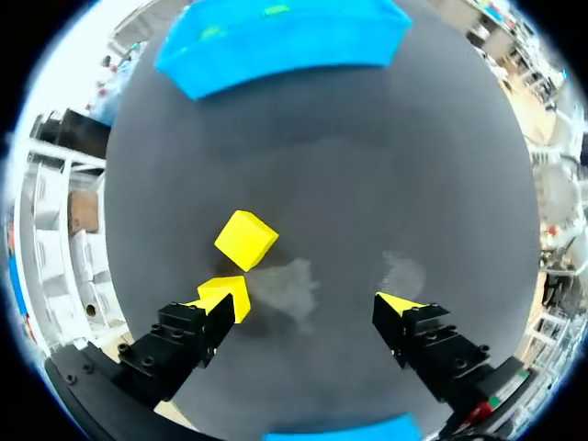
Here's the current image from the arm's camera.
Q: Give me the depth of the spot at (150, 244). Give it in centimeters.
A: In camera coordinates, the spot at (150, 244) has a depth of 15.8 cm.
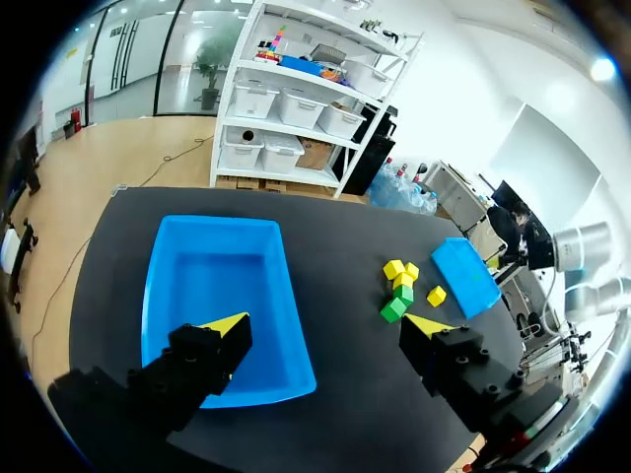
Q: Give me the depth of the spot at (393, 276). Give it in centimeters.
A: In camera coordinates, the spot at (393, 276) has a depth of 40.2 cm.
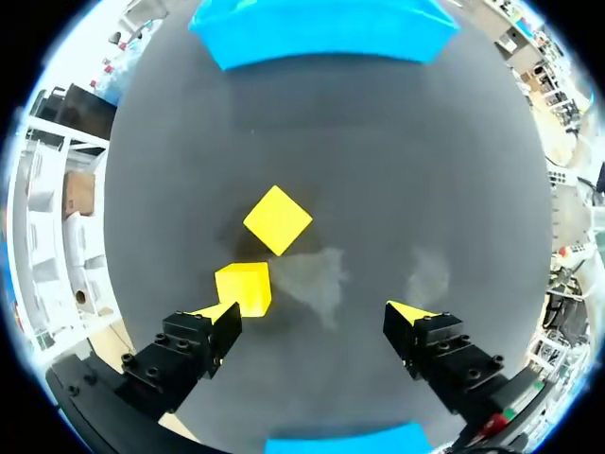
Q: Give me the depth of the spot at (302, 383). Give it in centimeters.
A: In camera coordinates, the spot at (302, 383) has a depth of 14.9 cm.
